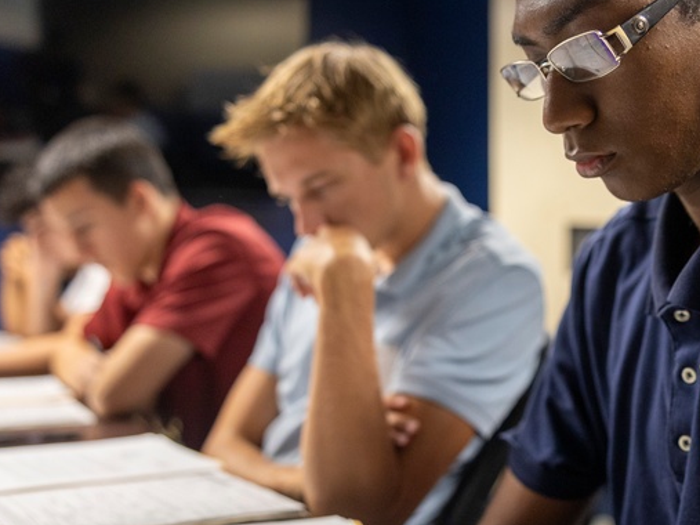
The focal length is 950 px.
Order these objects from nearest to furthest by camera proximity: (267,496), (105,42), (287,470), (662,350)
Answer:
(662,350) < (267,496) < (287,470) < (105,42)

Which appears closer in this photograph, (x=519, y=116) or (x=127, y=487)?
(x=127, y=487)

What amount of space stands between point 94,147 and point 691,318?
1.88m

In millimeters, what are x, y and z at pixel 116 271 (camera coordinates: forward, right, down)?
(2379, -553, 20)

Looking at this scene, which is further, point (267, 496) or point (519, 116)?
point (519, 116)

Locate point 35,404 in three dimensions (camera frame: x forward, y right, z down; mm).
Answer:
(1991, -615, 279)

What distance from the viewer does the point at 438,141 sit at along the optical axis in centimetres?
412

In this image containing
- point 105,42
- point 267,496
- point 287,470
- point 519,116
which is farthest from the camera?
point 105,42

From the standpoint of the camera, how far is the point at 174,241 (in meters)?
2.29

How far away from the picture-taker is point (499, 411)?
1338 mm

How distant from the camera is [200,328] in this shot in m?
2.02

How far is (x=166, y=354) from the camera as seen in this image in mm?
1960

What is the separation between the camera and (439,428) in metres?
1.31

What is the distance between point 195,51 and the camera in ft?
14.2

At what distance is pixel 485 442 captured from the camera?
1.33 m

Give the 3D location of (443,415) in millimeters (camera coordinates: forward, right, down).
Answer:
(1311, 131, 211)

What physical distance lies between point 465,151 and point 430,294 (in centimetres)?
255

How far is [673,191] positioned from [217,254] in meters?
1.39

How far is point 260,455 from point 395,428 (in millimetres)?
340

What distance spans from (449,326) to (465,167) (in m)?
2.66

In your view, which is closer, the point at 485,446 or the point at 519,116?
the point at 485,446

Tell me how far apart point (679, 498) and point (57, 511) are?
0.68 meters

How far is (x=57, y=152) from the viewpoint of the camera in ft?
8.18
